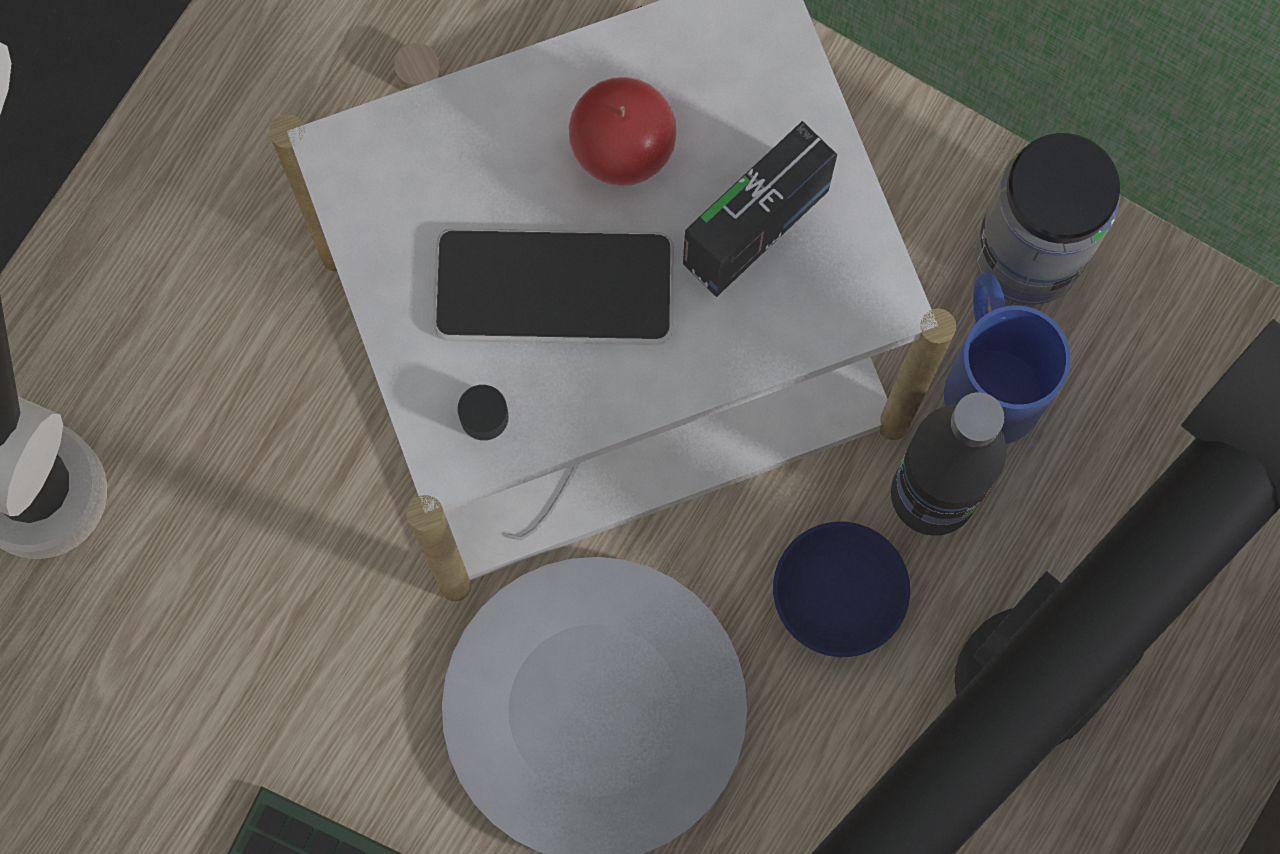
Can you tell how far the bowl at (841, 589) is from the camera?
The depth is 1.7 meters.

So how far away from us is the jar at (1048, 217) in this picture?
Roughly 1.6 meters from the viewpoint.

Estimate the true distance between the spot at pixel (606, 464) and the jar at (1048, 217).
They're about 0.3 meters apart.

